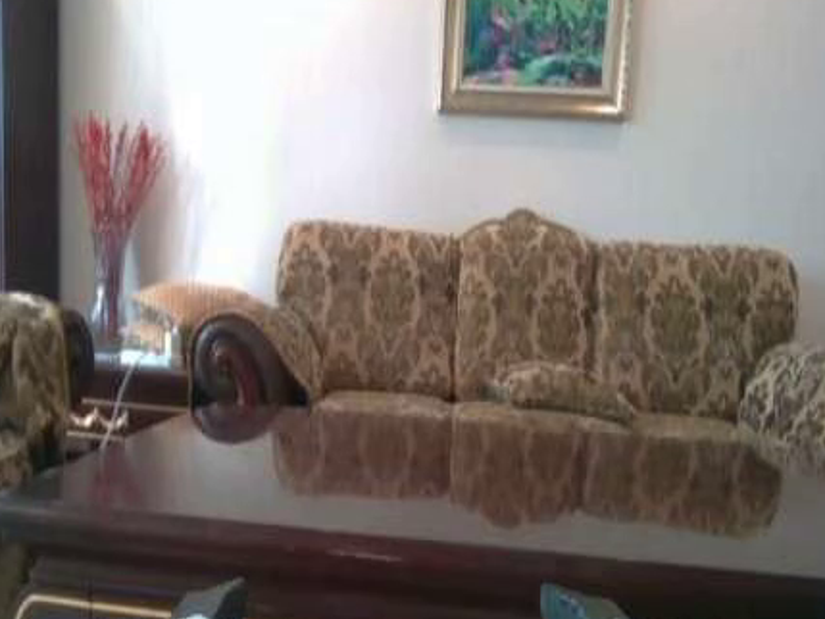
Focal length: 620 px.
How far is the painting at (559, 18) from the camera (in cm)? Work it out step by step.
Physical size ≈ 77.8 cm
Edge pixels: (446, 14), (629, 22)
Size in the image = √((629 − 446)² + (22 − 14)²) = 183 px
Depth = focal length × physical size ÷ size in the image = 620 × 77.8 ÷ 183 = 263.6 cm
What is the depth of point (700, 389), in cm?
236.4
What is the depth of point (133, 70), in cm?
289.6
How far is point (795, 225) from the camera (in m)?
2.651
